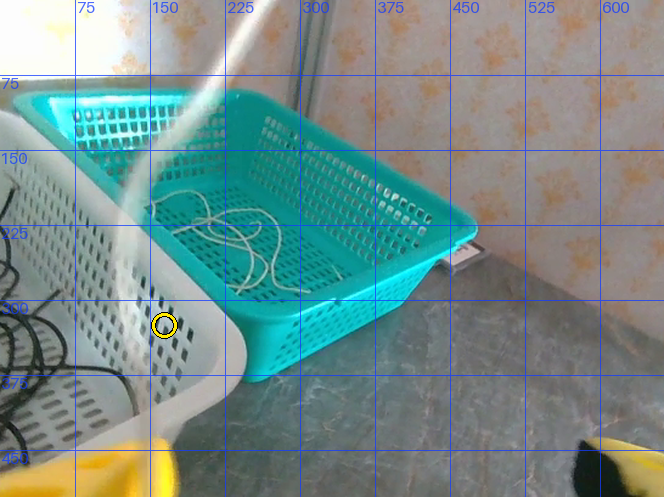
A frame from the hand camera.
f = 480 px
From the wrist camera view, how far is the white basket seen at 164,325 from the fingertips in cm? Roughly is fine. about 21 cm
